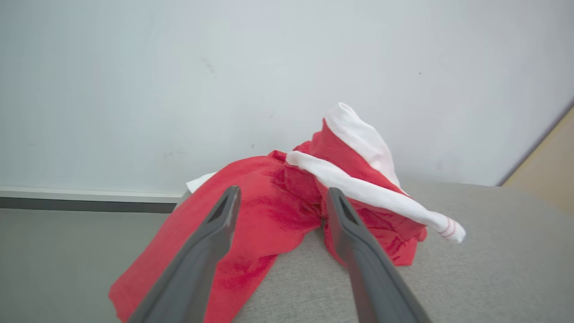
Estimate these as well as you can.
Input: Depth estimate for the spot at (63, 233), please. In centimetres, please. Tell me briefly.
Output: 51.1 cm or so.
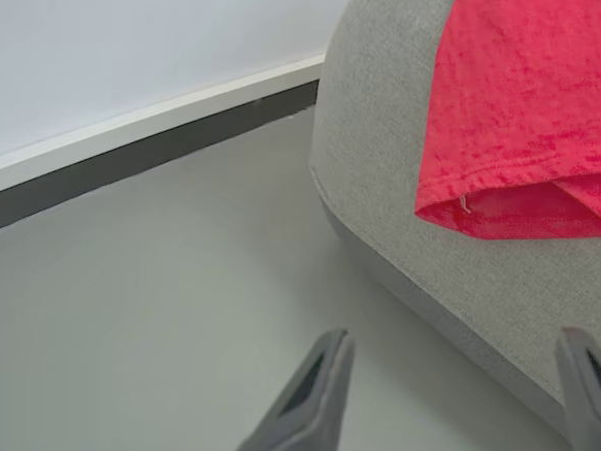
Input: Depth estimate for the clothing at pixel (575, 86), please. In centimetres, please. Tell me briefly.
Output: 26.2 cm or so.
